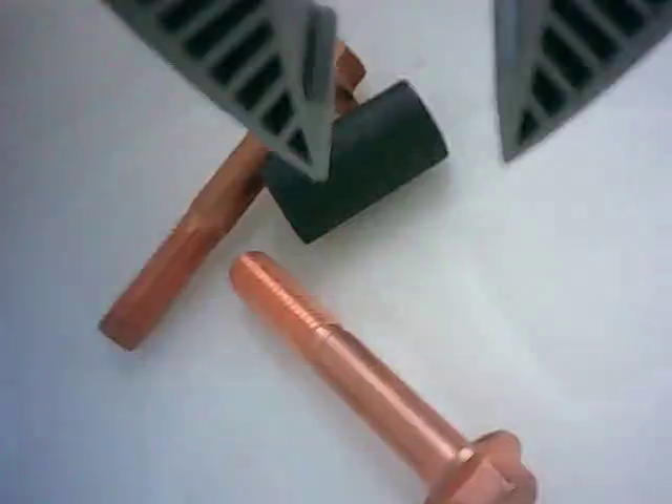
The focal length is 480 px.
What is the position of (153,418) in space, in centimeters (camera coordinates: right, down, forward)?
(-8.3, 8.4, 23.3)

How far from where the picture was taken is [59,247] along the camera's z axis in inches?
7.83

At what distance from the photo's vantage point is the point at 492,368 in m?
0.237

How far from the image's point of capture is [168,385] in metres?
0.228

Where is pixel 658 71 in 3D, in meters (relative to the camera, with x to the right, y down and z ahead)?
(0.131, -0.068, 0.186)

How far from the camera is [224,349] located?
0.733ft

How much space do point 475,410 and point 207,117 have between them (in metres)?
0.191

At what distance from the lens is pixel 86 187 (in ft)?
0.626

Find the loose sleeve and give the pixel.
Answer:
[357,158]

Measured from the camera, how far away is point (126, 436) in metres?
0.236

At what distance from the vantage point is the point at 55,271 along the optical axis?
0.666ft

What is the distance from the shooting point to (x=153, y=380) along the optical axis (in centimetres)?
22.7

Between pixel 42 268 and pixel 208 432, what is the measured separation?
0.360 ft
